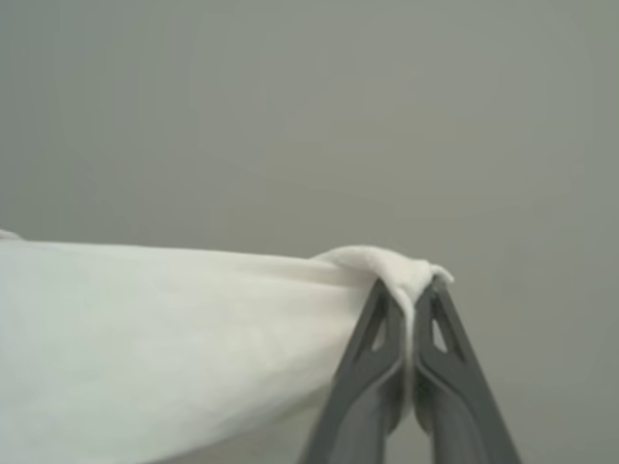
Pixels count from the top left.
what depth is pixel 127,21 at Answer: Approximately 47.4 cm
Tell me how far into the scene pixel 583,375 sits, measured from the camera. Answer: Approximately 46.3 cm
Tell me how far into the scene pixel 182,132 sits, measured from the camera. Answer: Approximately 50.4 cm
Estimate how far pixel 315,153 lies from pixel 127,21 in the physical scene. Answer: Approximately 20.6 cm
